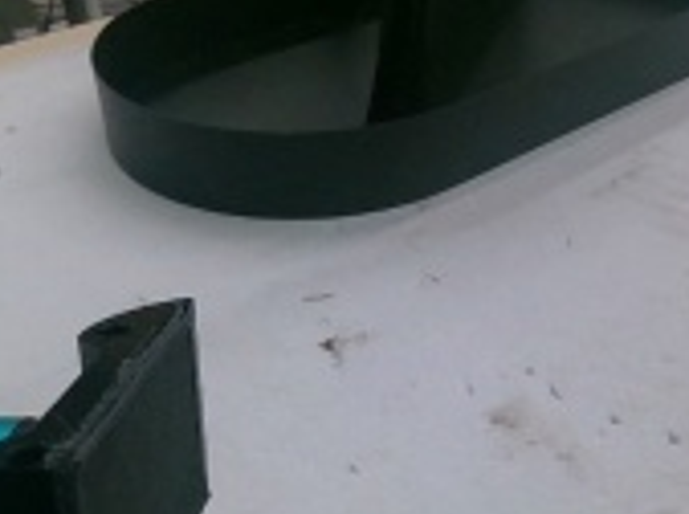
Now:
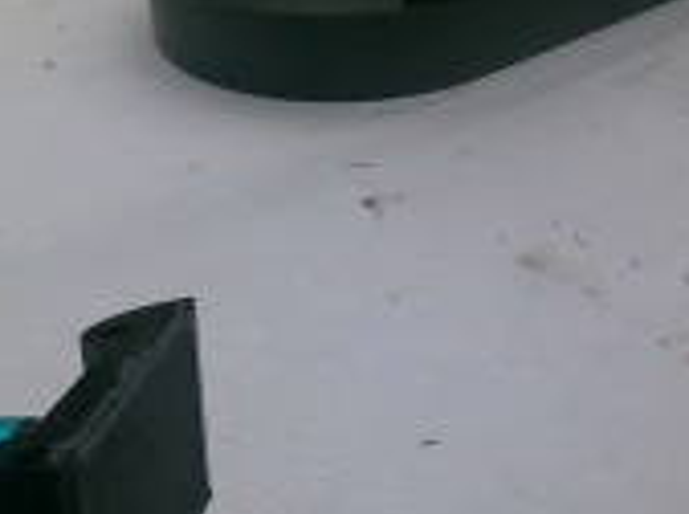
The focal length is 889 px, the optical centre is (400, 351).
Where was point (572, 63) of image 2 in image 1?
[546, 171]
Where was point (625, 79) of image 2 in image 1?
[601, 190]
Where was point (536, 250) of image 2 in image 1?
[508, 404]
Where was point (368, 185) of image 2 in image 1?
[329, 323]
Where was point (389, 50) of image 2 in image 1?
[352, 168]
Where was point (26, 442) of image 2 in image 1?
on the gripper
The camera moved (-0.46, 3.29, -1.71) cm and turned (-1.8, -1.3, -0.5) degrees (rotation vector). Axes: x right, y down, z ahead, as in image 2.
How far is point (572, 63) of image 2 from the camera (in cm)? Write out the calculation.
Match in image 1: (546, 171)
Lens distortion: small
Without the rotation = (546, 171) rotated by (1.8, 1.3, 0.5) degrees = (570, 142)
Disparity in y = 142 − 63 = 79 px
Pixels from centre = 142 − 351 = -209 px
Depth = (focal length × move down − pixels from centre × move ahead) / disparity = (889 × 3.29 − (-209) × (-1.71)) / 79 = (2924.81 − 357.39) / 79 = 2567.42 / 79 = 32.5 cm
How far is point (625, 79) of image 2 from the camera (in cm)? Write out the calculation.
Match in image 1: (601, 190)
Lens distortion: small
Without the rotation = (601, 190) rotated by (1.8, 1.3, 0.5) degrees = (625, 162)
Disparity in y = 162 − 79 = 83 px
Pixels from centre = 162 − 351 = -189 px
Depth = (focal length × move down − pixels from centre × move ahead) / disparity = (889 × 3.29 − (-189) × (-1.71)) / 83 = (2924.81 − 323.19) / 83 = 2601.62 / 83 = 31.3 cm
